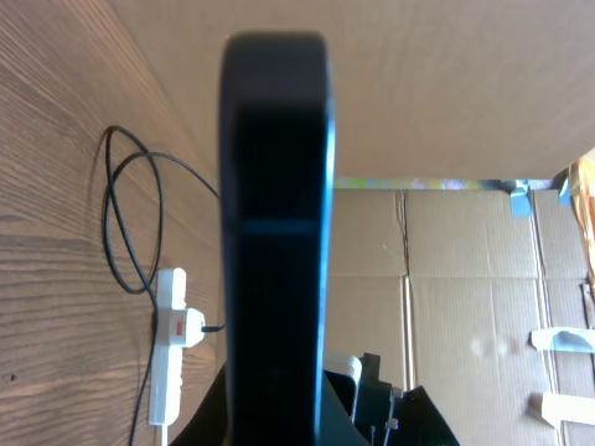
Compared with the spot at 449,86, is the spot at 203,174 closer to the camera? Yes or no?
no

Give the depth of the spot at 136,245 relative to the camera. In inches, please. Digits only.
19.0

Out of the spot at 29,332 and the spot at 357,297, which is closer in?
spot at 29,332

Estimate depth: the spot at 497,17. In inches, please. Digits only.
18.3

